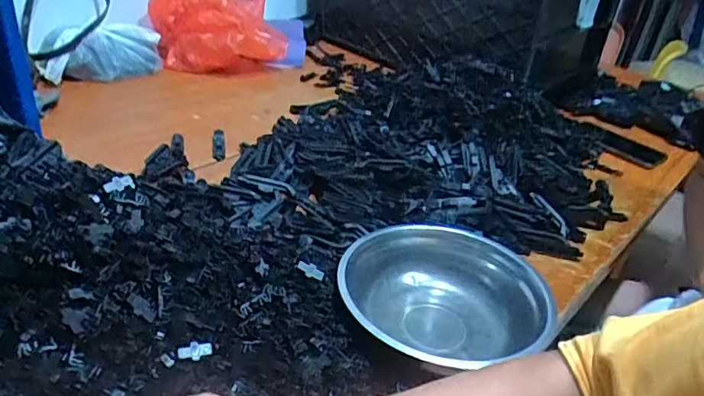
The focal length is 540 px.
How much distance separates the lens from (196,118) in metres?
0.945

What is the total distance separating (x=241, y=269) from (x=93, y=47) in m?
0.713

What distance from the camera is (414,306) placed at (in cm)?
57.5

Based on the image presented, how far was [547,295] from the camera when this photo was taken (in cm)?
52.5

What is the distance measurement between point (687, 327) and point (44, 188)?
1.612 ft

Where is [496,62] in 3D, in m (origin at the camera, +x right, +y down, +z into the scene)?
(0.307, -0.287, 1.149)

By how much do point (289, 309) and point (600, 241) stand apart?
0.475 meters

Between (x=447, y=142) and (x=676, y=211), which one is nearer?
(x=447, y=142)

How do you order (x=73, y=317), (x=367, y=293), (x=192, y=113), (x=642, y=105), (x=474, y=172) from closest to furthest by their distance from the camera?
1. (x=73, y=317)
2. (x=367, y=293)
3. (x=474, y=172)
4. (x=192, y=113)
5. (x=642, y=105)

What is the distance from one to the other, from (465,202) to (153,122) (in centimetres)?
52.4

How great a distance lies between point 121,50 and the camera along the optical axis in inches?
41.42

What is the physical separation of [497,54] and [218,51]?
58.8 cm

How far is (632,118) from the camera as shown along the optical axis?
4.038ft

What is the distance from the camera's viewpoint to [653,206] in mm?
883

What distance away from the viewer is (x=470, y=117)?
3.039 feet

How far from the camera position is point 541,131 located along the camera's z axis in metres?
0.995

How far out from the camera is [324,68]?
4.146 feet

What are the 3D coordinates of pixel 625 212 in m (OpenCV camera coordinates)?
(0.417, 0.022, 0.825)

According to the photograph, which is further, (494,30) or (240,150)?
(494,30)

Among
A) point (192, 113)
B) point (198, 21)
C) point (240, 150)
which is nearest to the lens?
point (240, 150)

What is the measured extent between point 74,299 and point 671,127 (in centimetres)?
121.1

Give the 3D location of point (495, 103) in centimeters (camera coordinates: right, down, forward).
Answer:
(25.9, -17.0, 97.6)

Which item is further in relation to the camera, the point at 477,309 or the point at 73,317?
the point at 477,309
